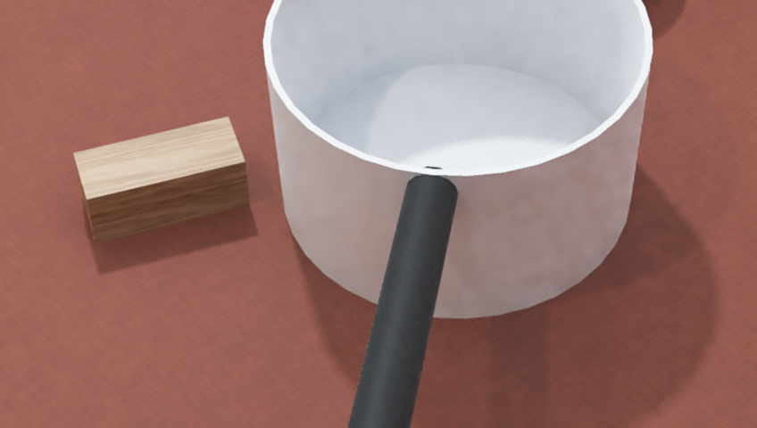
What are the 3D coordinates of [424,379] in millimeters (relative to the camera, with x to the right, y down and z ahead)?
(20, 72, 827)

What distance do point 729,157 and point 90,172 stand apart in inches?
11.91

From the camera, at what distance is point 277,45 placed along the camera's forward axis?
85.7 centimetres

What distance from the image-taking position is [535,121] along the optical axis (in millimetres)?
926

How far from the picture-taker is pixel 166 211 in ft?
2.904

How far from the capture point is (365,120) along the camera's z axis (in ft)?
3.050

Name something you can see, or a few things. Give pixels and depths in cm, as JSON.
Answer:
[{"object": "block", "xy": [162, 178], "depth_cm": 87.1}]

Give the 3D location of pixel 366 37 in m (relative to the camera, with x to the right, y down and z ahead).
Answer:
(-0.006, -0.086, 0.928)

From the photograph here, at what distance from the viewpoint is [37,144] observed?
0.930m

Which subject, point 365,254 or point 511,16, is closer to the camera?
point 365,254

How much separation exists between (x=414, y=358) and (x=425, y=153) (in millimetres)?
235

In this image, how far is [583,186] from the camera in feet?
2.657

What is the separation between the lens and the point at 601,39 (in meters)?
0.894

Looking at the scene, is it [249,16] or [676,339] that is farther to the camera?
[249,16]

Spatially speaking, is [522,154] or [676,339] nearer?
[676,339]

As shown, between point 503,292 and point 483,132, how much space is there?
0.367ft

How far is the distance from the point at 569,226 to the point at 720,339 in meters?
0.085

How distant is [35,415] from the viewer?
0.819 metres
